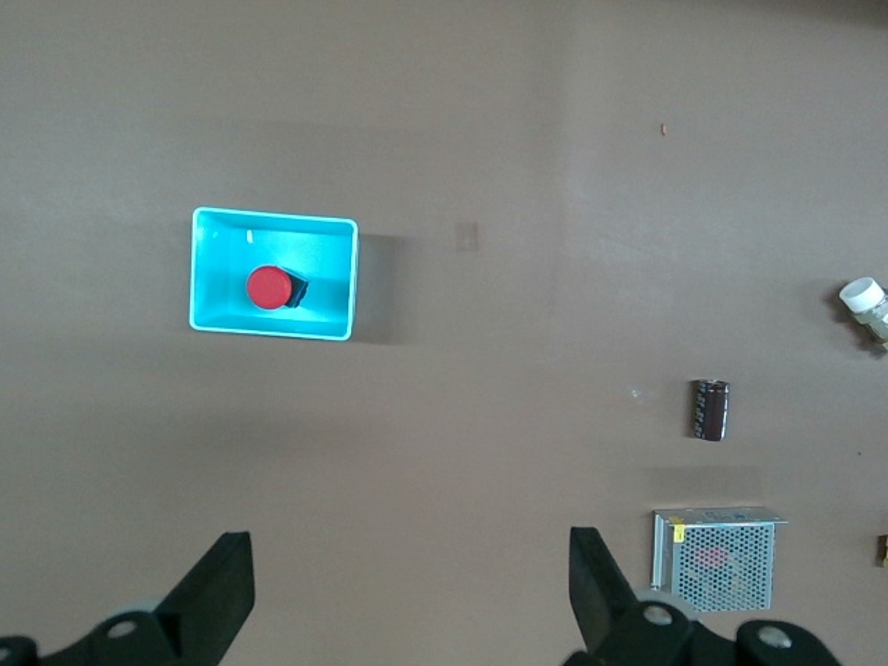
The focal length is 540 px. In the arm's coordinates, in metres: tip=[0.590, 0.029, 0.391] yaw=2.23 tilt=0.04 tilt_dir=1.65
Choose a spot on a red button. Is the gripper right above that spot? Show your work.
Red button: at (269, 285)
Going straight down, the gripper lands at: (425, 356)
Gap right in the image ≈ -0.134 m
Gap up in the image ≈ 0.077 m
Image right, in the arm's axes = (cos(yaw), sin(yaw)) = (cos(2.23), sin(2.23)) = (-0.612, 0.790)
Image up, in the arm's axes = (-sin(yaw), cos(yaw)) = (-0.790, -0.612)
Move = gap right × image right + gap up × image up = -0.134 × (-0.612, 0.790) + 0.077 × (-0.790, -0.612) = (0.021, -0.153) m
Goal = tip + move = (0.590, 0.029) + (0.021, -0.153) = (0.611, -0.124) m
Length of the move = √(0.021² + (-0.153)²) = 0.154 m
Lined up (within 0.02 m)? 0.154 ≥ 0.02, so no
